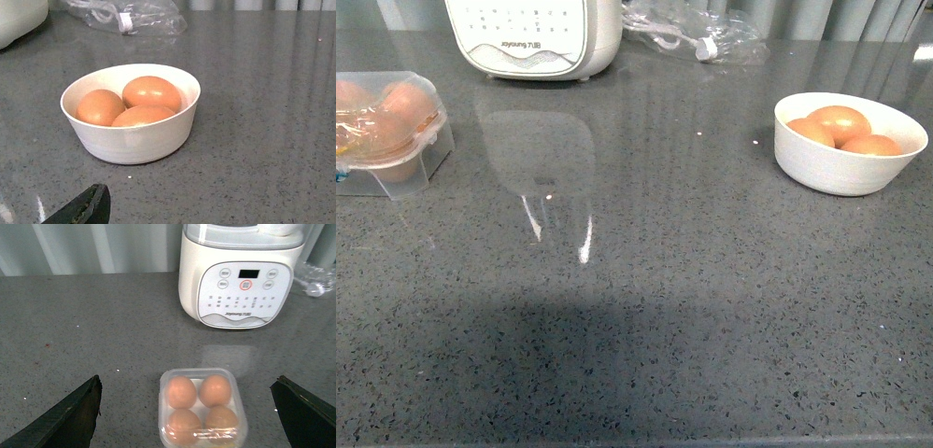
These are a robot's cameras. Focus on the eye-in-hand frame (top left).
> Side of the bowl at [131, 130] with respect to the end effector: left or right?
left
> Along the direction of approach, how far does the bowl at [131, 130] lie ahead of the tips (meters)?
0.158
